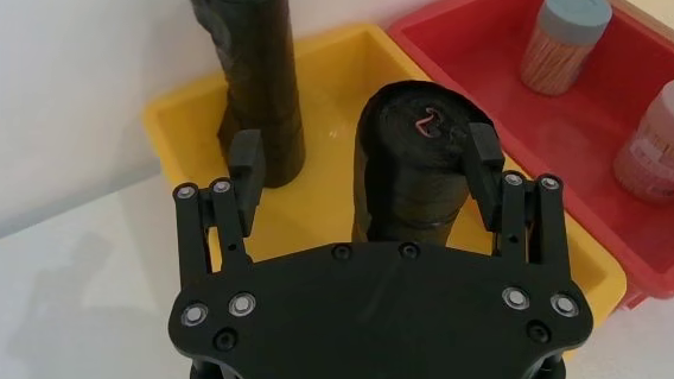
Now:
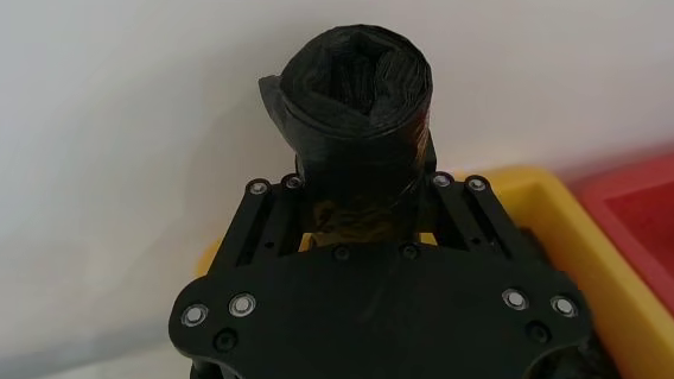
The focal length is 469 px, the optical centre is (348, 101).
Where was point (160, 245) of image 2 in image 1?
[96, 109]
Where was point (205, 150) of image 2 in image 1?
[117, 32]
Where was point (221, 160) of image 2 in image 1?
[129, 39]
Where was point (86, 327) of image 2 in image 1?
[49, 182]
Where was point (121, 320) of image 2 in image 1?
[75, 174]
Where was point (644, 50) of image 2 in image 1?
out of view
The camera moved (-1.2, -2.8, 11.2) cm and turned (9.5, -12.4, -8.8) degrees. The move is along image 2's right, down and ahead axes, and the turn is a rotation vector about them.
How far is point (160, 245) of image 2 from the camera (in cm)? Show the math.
In image 1: (96, 109)
Lens distortion: small
Without the rotation = (96, 109) rotated by (-9.5, 12.4, 8.8) degrees = (209, 155)
Shift in y = 155 - 245 = -90 px
Pixels from centre = 155 - 101 = 54 px
Depth = (focal length * move down - pixels from centre * move ahead) / shift = (469 * (-2.8) - 54 * 11.2) / (-90) = (-1313.2 - 604.8) / (-90) = -1918 / (-90) = 21.3 cm
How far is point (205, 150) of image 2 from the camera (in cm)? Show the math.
In image 1: (117, 32)
Lens distortion: small
Without the rotation = (117, 32) rotated by (-9.5, 12.4, 8.8) degrees = (241, 88)
Shift in y = 88 - 150 = -62 px
Pixels from centre = 88 - 101 = -13 px
Depth = (focal length * move down - pixels from centre * move ahead) / shift = (469 * (-2.8) - (-13) * 11.2) / (-62) = (-1313.2 - (-145.6)) / (-62) = -1167.6 / (-62) = 18.8 cm
